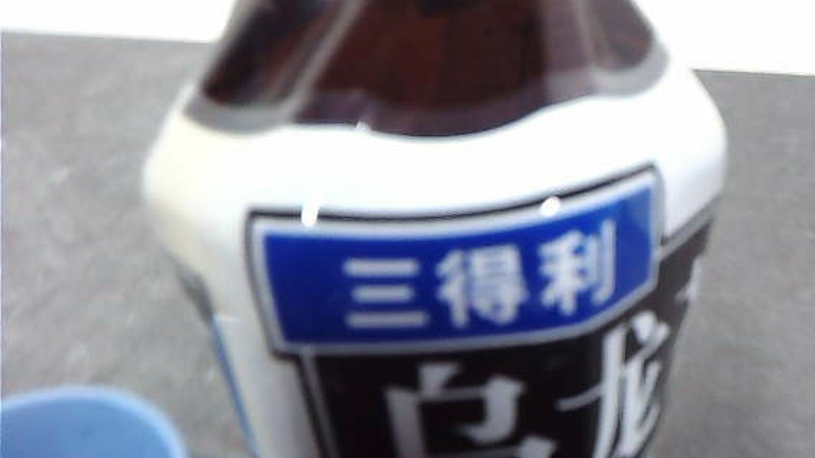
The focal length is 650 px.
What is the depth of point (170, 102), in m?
0.540
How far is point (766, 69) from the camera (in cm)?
51.7
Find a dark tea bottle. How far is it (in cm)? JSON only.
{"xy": [436, 183], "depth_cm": 5.4}
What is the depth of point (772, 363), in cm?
30.8
